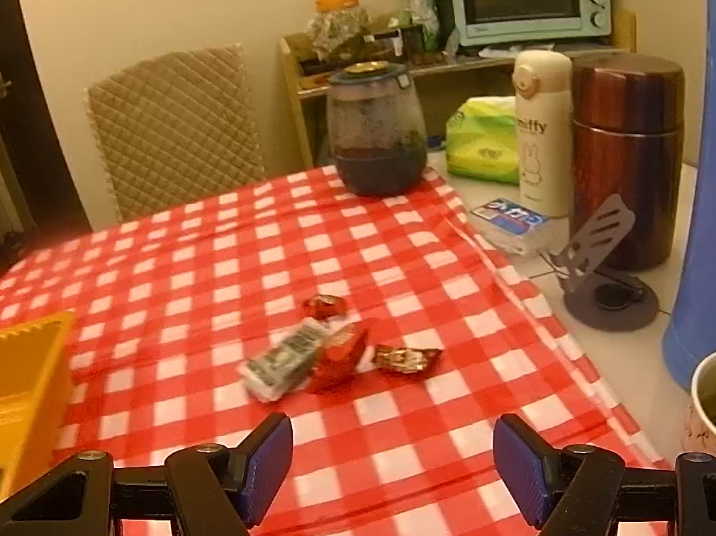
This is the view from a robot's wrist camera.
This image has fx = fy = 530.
**Would tapping the dark red canister from the right move it closer to the middle of the image?**
Yes

**Would pulling the dark red canister toward the silver packet at (284, 356) mean dragging it to the left in the image?**
Yes

**Working up from the photo's lower edge, would the red packet at (337, 356) be met sooner than the dark jar?**
Yes

**As the camera sees it, on which side, right or left, is the small dark red candy at (408, 358) free to be touched without a sideways swipe also catching the white bottle at (539, 126)?**
Left

**In standard image pixel coordinates, would the check x(the white bottle at (539, 126)) < x(the small dark red candy at (408, 358)) pass?**
No

**Ranking the objects by how close they appear to the image's bottom edge, closest first, does the small dark red candy at (408, 358) rank above the dark jar?**
Yes

